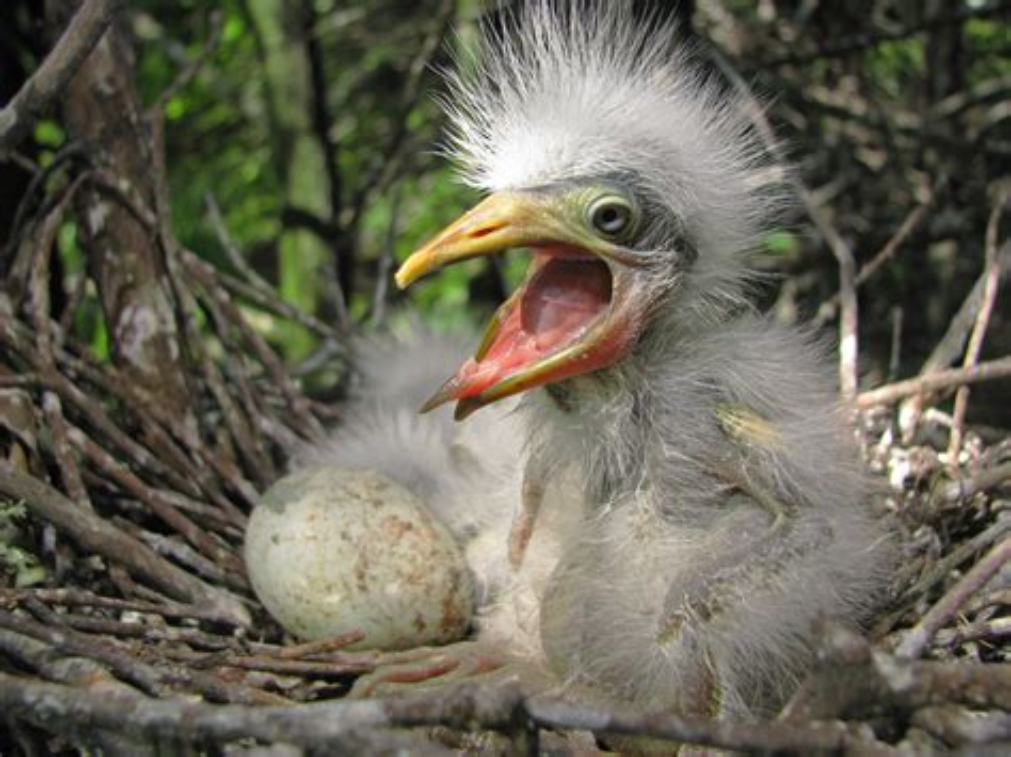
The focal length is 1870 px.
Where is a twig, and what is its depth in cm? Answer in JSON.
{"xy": [977, 329], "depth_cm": 41.4}
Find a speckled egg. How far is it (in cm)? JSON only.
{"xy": [357, 561], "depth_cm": 36.0}
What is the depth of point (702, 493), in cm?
35.6
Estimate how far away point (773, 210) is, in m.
0.390
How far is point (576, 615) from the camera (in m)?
0.354
